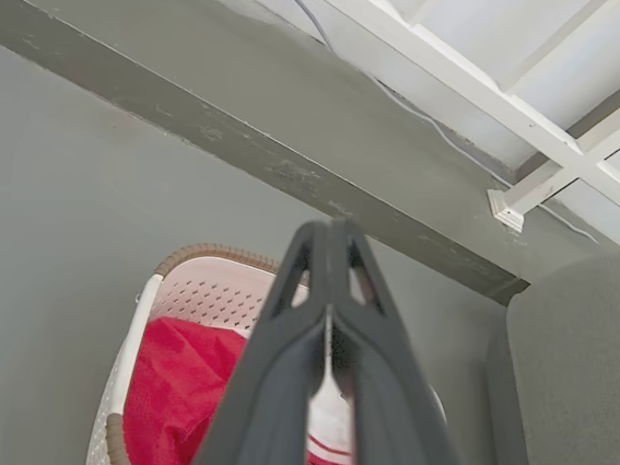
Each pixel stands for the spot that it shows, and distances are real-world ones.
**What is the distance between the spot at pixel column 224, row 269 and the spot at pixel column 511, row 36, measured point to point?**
Estimated: 80.1 centimetres.

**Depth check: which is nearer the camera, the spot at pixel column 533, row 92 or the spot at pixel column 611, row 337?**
The spot at pixel column 611, row 337 is the nearer one.

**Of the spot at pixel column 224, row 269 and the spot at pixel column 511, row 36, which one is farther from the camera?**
The more distant is the spot at pixel column 511, row 36.

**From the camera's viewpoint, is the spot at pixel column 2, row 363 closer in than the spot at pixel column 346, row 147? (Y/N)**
Y

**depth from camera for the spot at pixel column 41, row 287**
51.5 centimetres or so.

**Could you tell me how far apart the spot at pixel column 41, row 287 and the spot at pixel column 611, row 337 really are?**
Somewhere around 60.8 centimetres.

